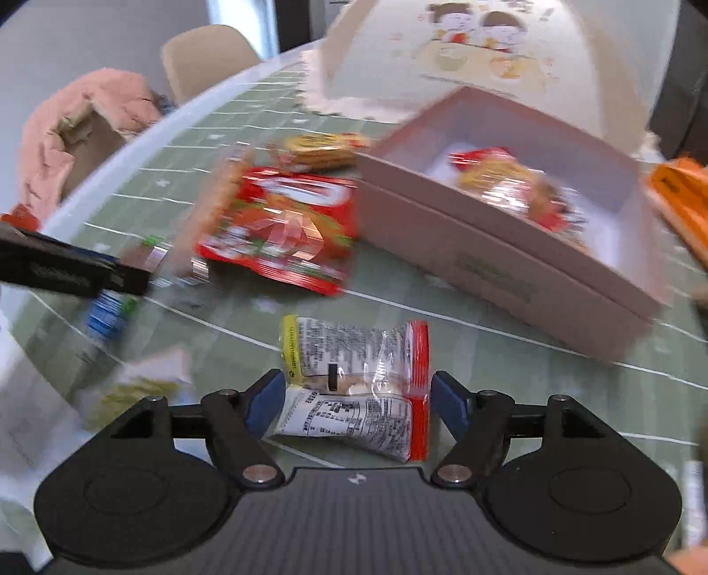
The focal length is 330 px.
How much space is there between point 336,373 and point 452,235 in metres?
0.10

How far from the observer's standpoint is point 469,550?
0.122 ft

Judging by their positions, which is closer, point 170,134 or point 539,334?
point 539,334

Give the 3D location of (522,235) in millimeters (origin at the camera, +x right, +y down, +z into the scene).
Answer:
(88, -33, 156)

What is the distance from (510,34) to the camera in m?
0.28

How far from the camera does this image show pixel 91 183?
322mm

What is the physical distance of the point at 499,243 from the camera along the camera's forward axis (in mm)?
167

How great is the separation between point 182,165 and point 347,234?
9.29 inches

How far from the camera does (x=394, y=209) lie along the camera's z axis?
7.79 inches

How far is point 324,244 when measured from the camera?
212 millimetres

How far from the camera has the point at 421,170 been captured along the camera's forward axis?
26.7 cm

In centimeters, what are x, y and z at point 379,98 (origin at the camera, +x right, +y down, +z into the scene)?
(2.9, -25.8, 36.8)

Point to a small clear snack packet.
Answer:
(359, 385)

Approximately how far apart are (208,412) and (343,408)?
0.06m

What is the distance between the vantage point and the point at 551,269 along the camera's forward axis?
0.517ft

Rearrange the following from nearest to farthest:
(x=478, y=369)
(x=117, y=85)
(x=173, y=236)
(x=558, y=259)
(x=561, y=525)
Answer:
1. (x=561, y=525)
2. (x=558, y=259)
3. (x=478, y=369)
4. (x=173, y=236)
5. (x=117, y=85)

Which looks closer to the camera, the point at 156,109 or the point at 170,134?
the point at 170,134

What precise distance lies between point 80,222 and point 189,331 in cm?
24.8
